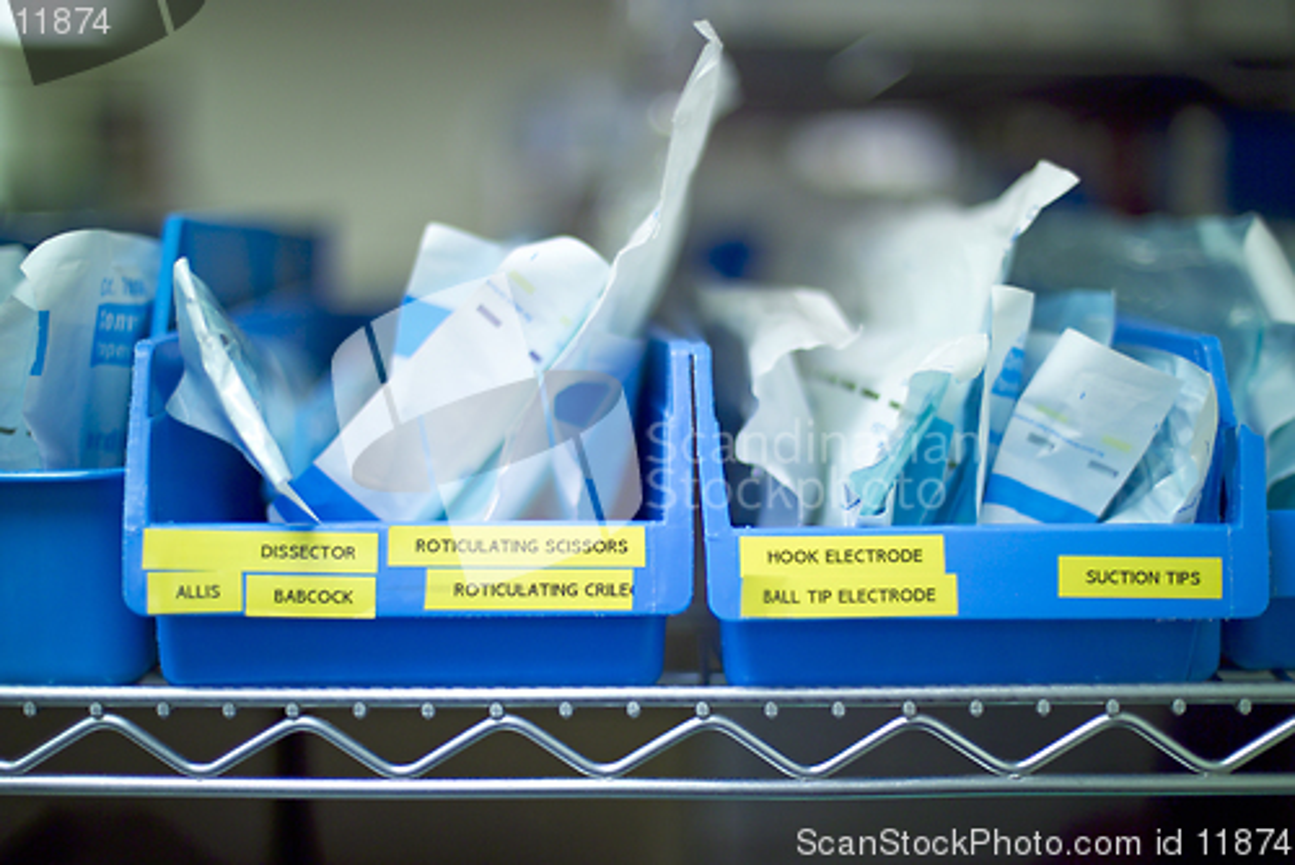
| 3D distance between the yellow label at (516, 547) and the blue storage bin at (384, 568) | 4.5 centimeters |
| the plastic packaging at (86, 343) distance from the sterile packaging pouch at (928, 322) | 32.7 centimeters |
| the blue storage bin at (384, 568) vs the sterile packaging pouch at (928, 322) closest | the blue storage bin |
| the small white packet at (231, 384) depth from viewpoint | 32.2 centimeters |
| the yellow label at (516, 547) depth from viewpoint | 32.2 centimeters |
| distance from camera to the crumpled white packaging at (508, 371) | 34.7 centimeters |
